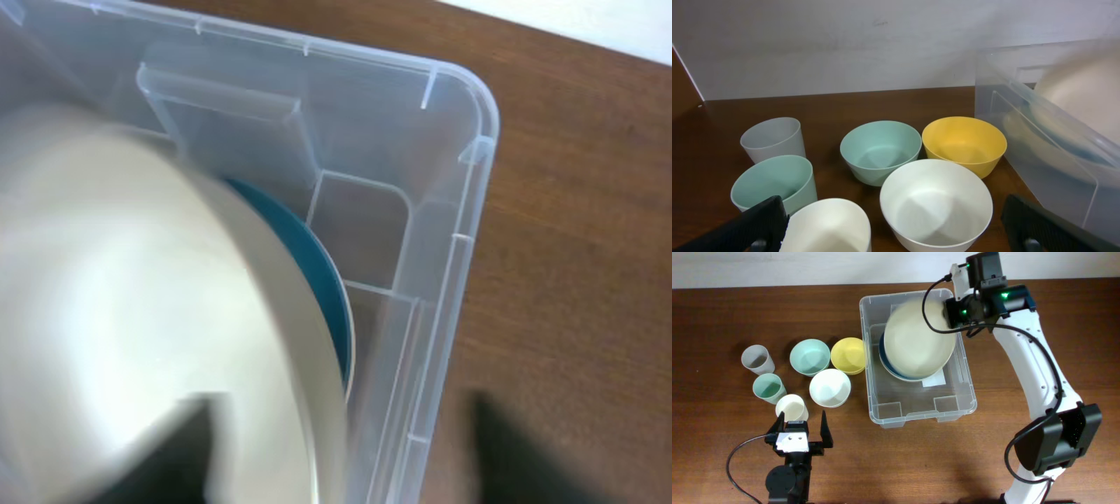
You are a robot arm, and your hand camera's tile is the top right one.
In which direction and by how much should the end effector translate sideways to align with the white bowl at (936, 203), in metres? 0.050 meters right
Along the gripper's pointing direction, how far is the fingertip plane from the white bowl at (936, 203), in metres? 0.140 meters
